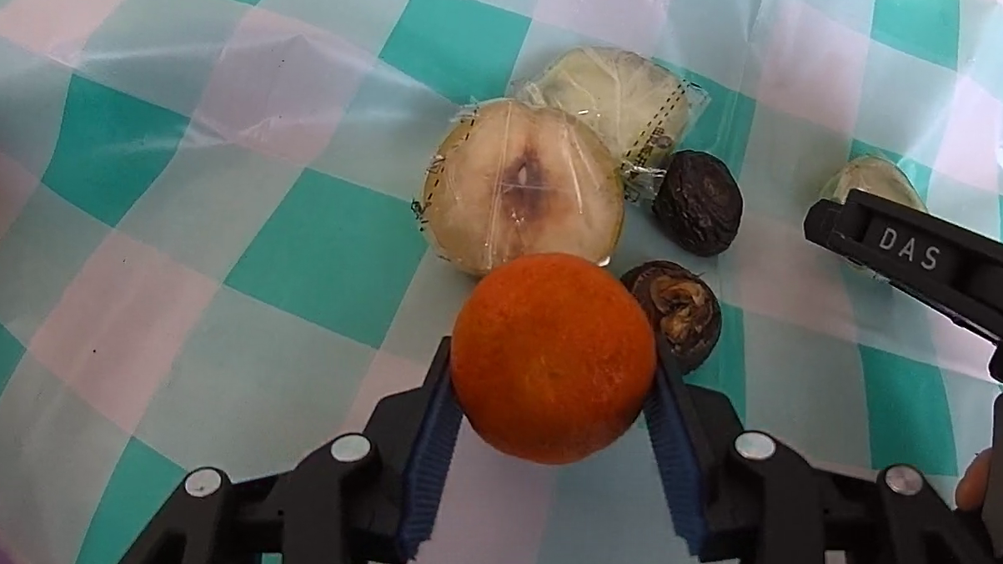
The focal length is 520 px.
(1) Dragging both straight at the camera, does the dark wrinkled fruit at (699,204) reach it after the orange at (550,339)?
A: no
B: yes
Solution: B: yes
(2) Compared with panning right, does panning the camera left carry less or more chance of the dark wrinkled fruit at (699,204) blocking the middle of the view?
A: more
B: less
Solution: B: less
